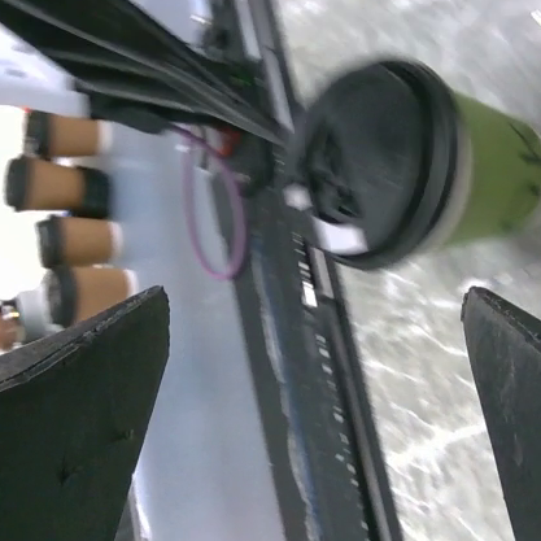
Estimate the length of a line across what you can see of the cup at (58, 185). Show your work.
Physical size ≈ 6.6 cm
Edge pixels: (56, 209), (60, 165)
Size in pixels = √((60 - 56)² + (209 - 165)²) = 44 px
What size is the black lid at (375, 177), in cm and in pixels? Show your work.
Physical size ≈ 8.2 cm
Edge pixels: (362, 268), (392, 61)
Size in pixels = √((392 - 362)² + (268 - 61)²) = 209 px
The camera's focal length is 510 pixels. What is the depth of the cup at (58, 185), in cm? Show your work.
Distance = focal length × physical size / size in pixels = 510 × 6.6 / 44 = 76.5 cm
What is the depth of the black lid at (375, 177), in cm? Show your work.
Distance = focal length × physical size / size in pixels = 510 × 8.2 / 209 = 20.0 cm
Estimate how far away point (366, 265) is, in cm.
20.6
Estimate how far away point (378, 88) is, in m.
0.199
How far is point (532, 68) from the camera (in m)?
0.275
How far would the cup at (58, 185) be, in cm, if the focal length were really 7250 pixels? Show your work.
Distance = focal length × physical size / size in pixels = 7250 × 6.6 / 44 = 1087.5 cm
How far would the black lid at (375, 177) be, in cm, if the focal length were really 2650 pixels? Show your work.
Distance = focal length × physical size / size in pixels = 2650 × 8.2 / 209 = 104.0 cm
